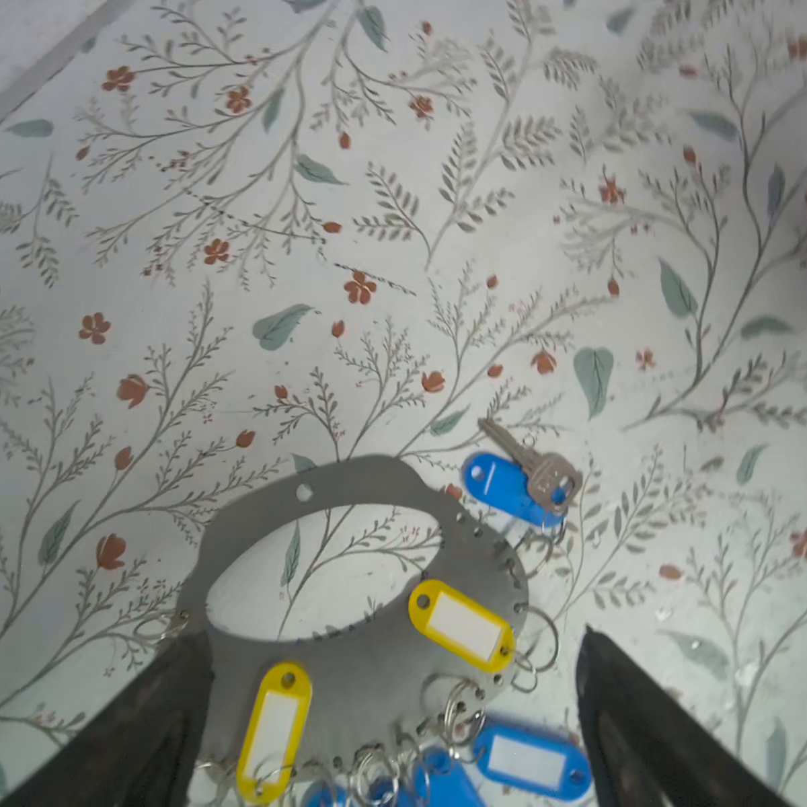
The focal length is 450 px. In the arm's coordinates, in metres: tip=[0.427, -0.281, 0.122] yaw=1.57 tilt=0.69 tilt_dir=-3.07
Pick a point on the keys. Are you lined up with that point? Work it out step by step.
Keys: at (535, 469)
Spot straight below the gripper: (401, 576)
Error right in the picture ≈ 0.064 m
Error up in the picture ≈ 0.046 m
Picture right, in the arm's axes = (cos(yaw), sin(yaw)) = (cos(1.57), sin(1.57)) = (0.001, 1.000)
Picture up, in the arm's axes = (-sin(yaw), cos(yaw)) = (-1.000, 0.001)
Move = error right × picture right + error up × picture up = 0.064 × (0.001, 1.000) + 0.046 × (-1.000, 0.001) = (-0.046, 0.064) m
Goal = tip + move = (0.427, -0.281) + (-0.046, 0.064) = (0.381, -0.217) m
Distance to move = √((-0.046)² + 0.064²) = 0.079 m
Lined up (within 0.02 m)? 0.079 ≥ 0.02, so no
